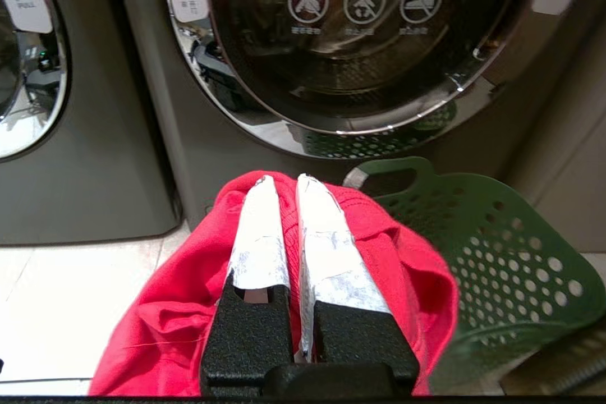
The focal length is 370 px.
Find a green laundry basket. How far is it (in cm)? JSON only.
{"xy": [532, 293], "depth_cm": 56.6}
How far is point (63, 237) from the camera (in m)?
0.898
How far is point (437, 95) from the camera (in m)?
0.566
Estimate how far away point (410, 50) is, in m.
0.531
